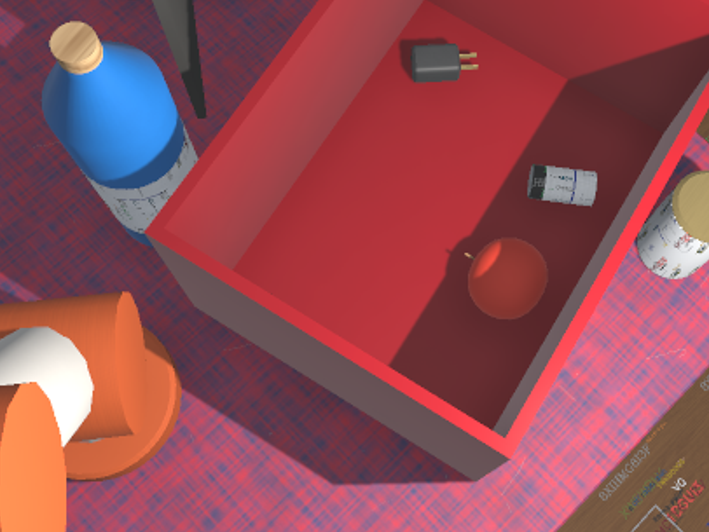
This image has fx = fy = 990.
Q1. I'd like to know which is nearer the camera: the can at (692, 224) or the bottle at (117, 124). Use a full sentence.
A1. Looking at the can at (692, 224) and the bottle at (117, 124), what sits nearer the lens is the bottle.

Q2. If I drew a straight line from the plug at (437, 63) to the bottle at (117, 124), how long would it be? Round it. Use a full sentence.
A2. In the real scene, the plug at (437, 63) and the bottle at (117, 124) are separated by 14in, point to point.

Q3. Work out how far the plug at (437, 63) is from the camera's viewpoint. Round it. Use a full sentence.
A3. The estimated depth of the plug at (437, 63) from the camera is 38in.

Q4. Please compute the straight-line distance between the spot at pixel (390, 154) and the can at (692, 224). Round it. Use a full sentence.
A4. A straight line from the spot at pixel (390, 154) to the can at (692, 224) would be 12in long.

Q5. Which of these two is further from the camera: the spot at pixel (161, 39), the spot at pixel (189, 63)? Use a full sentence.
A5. Out of the spot at pixel (161, 39) and the spot at pixel (189, 63), the one further from the camera is the spot at pixel (161, 39).

